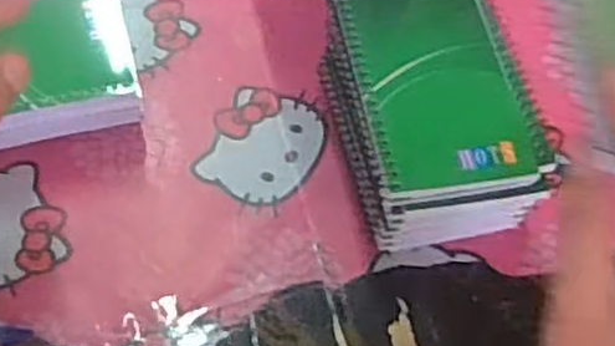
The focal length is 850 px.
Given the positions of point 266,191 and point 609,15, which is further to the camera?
point 266,191

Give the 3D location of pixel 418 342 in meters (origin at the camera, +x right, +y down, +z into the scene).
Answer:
(0.063, 0.098, 0.501)

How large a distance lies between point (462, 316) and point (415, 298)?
2.8 cm

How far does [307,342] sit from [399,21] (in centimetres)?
19.2

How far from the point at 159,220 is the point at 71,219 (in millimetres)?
54

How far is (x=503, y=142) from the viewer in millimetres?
467

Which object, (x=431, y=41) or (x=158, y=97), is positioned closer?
(x=431, y=41)

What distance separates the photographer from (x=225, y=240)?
0.512m

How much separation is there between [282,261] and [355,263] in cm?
4.4

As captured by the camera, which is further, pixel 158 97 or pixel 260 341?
pixel 158 97

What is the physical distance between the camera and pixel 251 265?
50.5 cm

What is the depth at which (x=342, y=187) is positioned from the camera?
1.763 feet

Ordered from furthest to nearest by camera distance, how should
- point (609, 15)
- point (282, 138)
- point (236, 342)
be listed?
point (282, 138), point (236, 342), point (609, 15)

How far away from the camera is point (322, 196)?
0.533 metres

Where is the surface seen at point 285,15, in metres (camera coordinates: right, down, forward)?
(-0.016, -0.108, 0.593)

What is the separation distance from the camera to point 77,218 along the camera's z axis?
1.675ft

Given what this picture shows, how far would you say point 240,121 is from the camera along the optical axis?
55.3 centimetres

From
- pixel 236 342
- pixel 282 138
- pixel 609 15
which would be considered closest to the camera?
pixel 609 15

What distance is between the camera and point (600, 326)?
320mm

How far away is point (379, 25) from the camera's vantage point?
0.500m

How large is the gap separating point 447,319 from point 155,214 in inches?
7.24

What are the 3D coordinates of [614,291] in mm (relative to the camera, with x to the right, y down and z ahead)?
(107, 42, 314)

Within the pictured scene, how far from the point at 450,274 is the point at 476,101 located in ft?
0.354
